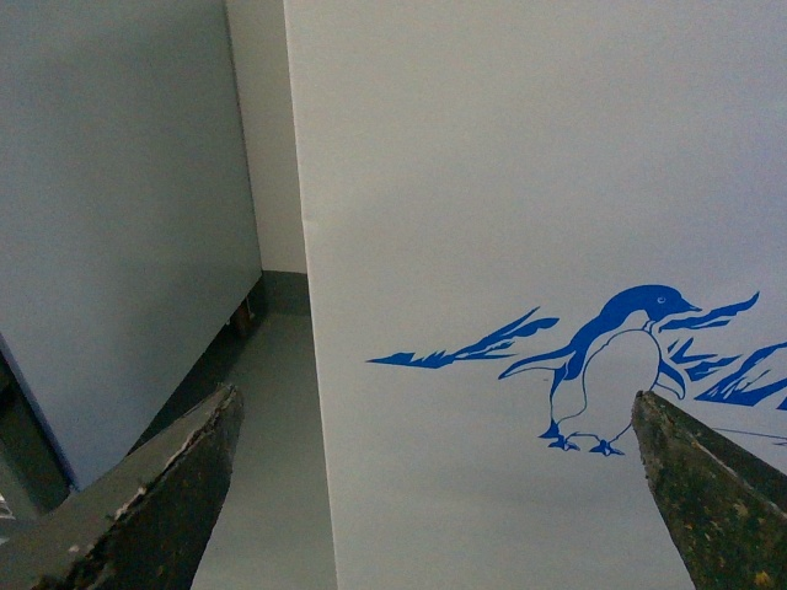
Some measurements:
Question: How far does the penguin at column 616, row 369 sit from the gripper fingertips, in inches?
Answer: 9.1

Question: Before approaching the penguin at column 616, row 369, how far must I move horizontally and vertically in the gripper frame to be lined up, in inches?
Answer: 5.0 right and 4.4 down

